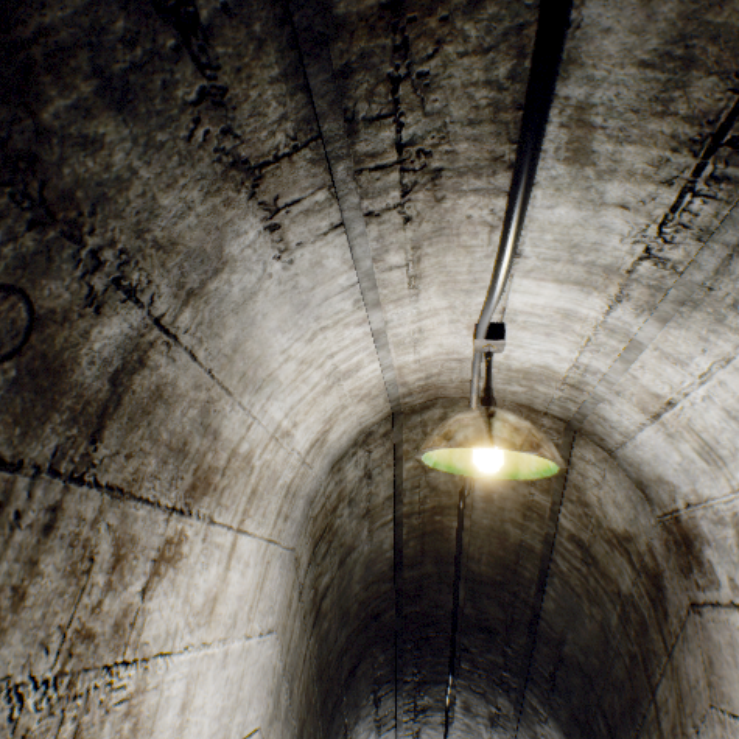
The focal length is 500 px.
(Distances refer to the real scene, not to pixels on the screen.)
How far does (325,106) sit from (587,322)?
3.84 feet

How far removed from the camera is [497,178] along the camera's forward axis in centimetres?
116

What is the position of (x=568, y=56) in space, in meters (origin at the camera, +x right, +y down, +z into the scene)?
(0.37, -0.58, 0.87)

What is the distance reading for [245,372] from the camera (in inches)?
54.3

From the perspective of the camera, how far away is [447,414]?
265 cm

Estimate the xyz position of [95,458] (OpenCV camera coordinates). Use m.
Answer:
(-0.53, 0.17, 0.96)

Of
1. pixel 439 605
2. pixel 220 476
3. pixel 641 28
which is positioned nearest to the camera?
pixel 641 28

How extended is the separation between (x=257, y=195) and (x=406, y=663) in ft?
12.3

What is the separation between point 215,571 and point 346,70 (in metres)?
1.44

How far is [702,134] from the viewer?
94 cm

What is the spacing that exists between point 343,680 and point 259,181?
3.42 metres

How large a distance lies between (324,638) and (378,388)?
170cm

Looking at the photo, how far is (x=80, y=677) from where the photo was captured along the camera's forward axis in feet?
3.38

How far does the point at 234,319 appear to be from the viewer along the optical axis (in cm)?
120

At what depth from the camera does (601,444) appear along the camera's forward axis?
2369 millimetres

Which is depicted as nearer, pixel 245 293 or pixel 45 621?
pixel 45 621

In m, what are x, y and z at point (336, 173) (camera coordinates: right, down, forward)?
(-0.07, -0.42, 1.03)

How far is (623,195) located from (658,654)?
222 cm

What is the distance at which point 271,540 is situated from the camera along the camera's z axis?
206cm

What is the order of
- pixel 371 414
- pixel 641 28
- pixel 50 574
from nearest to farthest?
pixel 641 28
pixel 50 574
pixel 371 414

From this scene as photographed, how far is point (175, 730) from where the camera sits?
1.44m

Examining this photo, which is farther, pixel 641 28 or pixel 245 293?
pixel 245 293

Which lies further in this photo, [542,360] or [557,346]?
[542,360]
